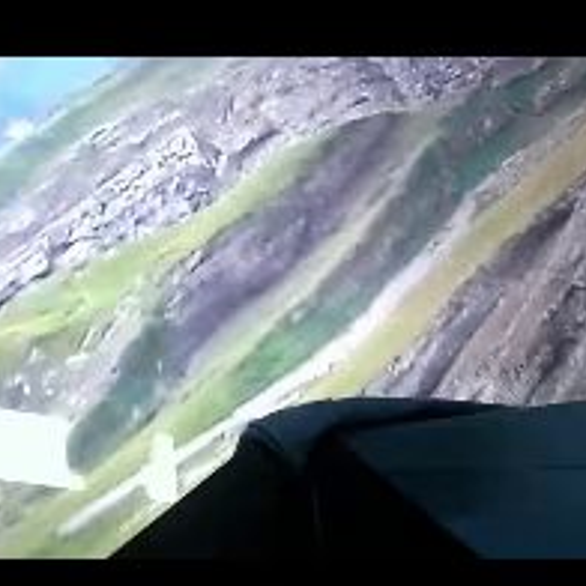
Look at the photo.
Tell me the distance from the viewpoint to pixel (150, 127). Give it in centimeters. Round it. Somewhere near 32 cm.
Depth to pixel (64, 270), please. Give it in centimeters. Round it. 31 cm or so.
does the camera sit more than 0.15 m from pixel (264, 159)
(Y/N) Y
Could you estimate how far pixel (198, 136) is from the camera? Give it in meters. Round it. Approximately 0.33 m.
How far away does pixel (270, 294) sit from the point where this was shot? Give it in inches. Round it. Roughly 13 in from the viewpoint.
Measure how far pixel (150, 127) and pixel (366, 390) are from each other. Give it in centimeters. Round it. Best guess: 16 cm.
